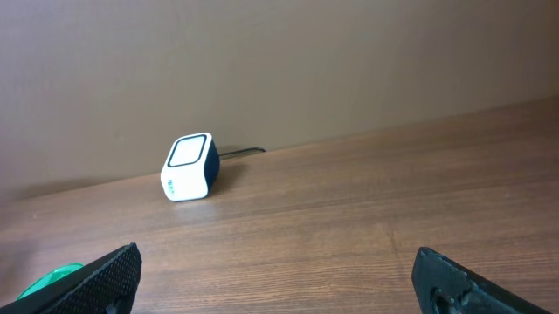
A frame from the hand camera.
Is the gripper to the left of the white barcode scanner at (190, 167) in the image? No
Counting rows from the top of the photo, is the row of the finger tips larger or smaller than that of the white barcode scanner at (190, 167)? Larger
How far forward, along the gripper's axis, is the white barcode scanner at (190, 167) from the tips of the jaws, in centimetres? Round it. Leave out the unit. 39
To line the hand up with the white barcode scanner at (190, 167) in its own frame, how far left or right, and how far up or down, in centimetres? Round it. left: 16 / down: 16
